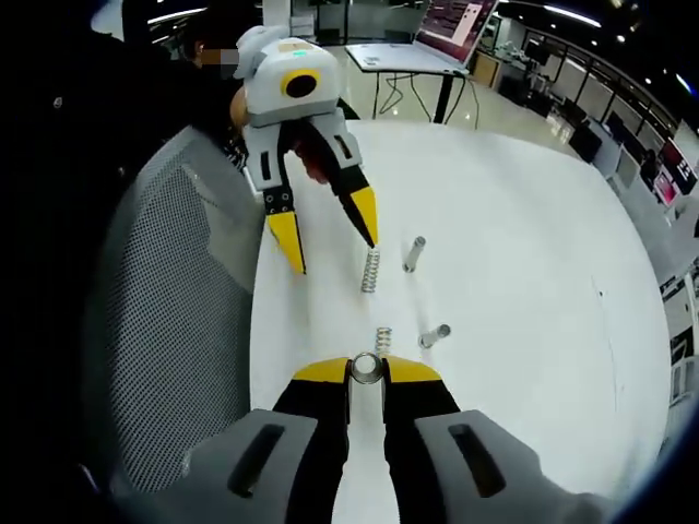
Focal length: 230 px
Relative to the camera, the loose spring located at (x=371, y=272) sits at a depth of 27.0 cm.
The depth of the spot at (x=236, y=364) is 23.0 cm.
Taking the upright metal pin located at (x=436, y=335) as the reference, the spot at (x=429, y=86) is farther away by 224.0 cm.
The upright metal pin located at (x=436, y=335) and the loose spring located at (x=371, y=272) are 11.0 cm apart.
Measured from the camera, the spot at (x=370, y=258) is 28.0 cm away.
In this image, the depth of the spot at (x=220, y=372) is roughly 20.1 cm.
